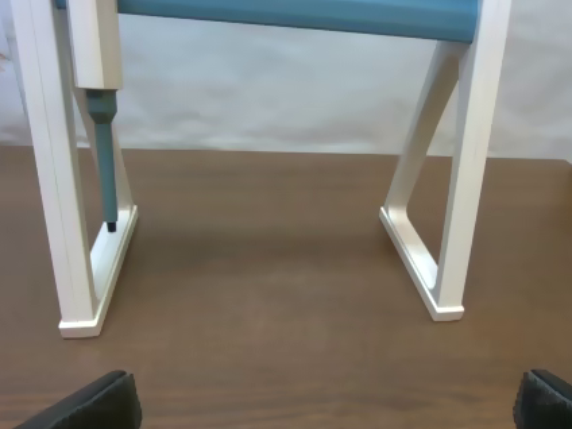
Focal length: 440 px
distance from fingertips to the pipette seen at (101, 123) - 23.4 cm.
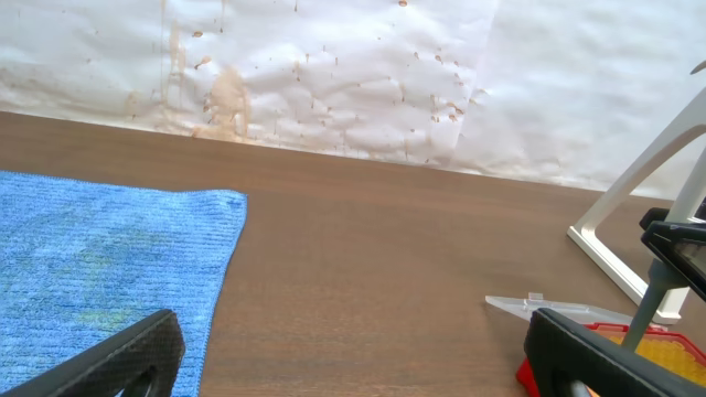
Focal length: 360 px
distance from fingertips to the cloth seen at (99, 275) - 30.2 cm.
